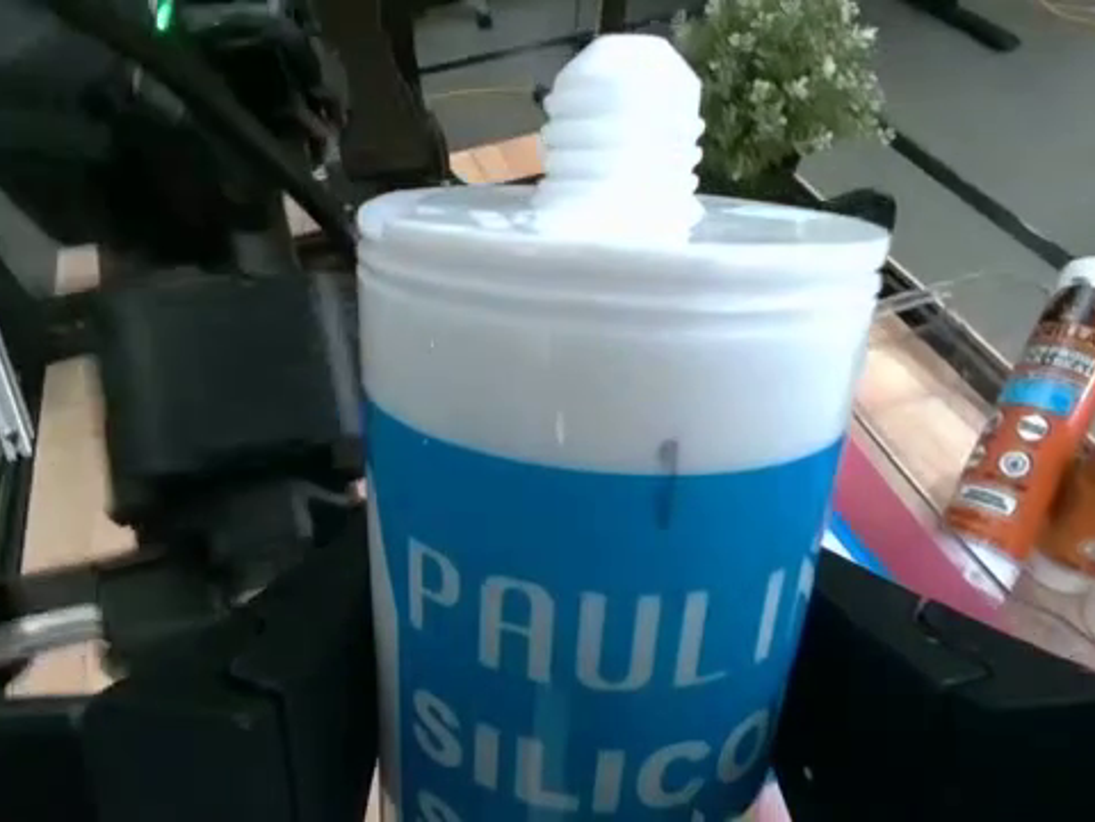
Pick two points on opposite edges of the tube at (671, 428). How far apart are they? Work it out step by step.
Physical span ≈ 4.4 cm
Edge pixels: (368, 428), (847, 428)
Span in the image = 847 − 368 = 479 px
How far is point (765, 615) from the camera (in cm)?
6.7
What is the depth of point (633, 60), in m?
0.07
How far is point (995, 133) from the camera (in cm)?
231.4
